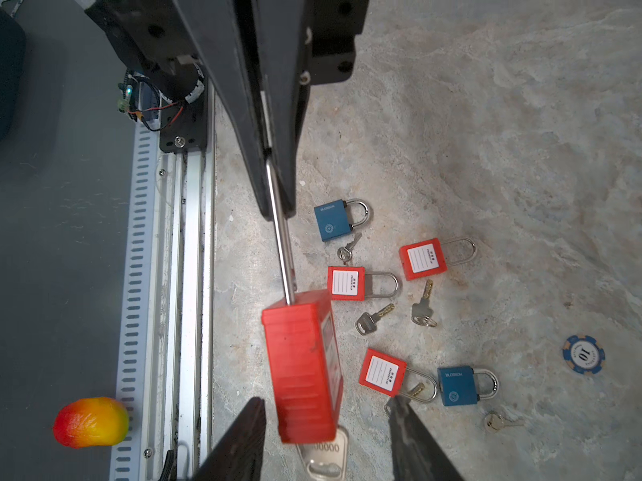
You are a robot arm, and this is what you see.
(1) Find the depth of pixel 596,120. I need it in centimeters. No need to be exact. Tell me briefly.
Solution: Pixel 596,120 sits 35 cm from the camera.
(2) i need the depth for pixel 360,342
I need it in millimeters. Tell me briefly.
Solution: Pixel 360,342 lies at roughly 327 mm from the camera.
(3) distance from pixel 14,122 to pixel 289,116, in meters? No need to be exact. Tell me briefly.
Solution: Pixel 289,116 lies at a distance from pixel 14,122 of about 0.64 m.
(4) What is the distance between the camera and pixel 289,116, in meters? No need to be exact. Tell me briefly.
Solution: Along the camera's viewing axis, pixel 289,116 is 0.10 m out.
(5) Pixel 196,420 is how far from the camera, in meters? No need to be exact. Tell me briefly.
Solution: From the lens, pixel 196,420 is about 0.33 m away.
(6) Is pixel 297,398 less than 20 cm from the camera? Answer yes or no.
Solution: Yes
